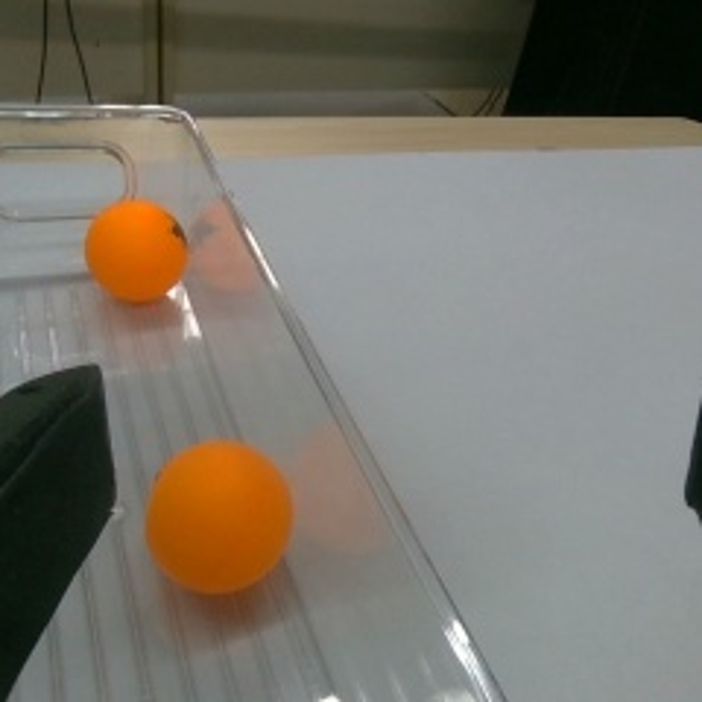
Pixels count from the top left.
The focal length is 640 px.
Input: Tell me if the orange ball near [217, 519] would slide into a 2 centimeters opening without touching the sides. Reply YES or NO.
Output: NO.
